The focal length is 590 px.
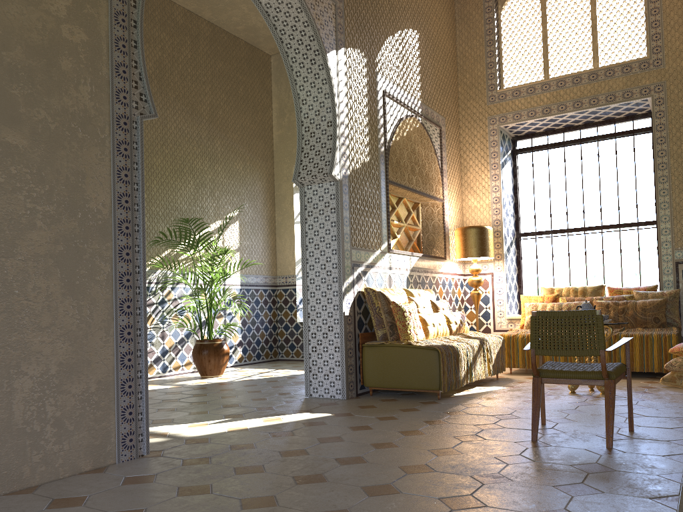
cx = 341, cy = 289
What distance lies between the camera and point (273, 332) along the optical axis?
15088 mm

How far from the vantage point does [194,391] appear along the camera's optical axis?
967cm

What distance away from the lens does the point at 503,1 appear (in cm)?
1250

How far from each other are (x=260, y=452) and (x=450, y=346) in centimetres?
376

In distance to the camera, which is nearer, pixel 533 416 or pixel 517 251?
pixel 533 416

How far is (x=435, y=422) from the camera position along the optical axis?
256 inches

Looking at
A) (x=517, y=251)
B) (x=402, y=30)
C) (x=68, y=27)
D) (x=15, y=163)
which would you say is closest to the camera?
(x=15, y=163)

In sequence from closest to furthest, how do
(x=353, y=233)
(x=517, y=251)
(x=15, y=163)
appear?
(x=15, y=163) → (x=353, y=233) → (x=517, y=251)

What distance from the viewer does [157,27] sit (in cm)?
1228

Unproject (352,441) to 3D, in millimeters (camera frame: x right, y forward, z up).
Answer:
(106, 5711, -1471)

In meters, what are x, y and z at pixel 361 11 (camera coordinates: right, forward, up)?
(0.31, 9.21, 4.34)

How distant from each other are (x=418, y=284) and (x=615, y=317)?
347 cm

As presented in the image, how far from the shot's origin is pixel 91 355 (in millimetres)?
4949

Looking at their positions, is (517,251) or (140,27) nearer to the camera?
(140,27)

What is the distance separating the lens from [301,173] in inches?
337

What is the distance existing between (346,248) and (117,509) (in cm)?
526

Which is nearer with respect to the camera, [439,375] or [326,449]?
[326,449]

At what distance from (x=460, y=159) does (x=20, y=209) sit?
32.2ft

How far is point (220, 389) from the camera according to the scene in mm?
9844

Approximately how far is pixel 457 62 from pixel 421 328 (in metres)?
6.89

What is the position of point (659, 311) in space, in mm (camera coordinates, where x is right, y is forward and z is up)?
(5388, 10011, -373)

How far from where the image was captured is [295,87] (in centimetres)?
863

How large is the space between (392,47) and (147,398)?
7.45 meters
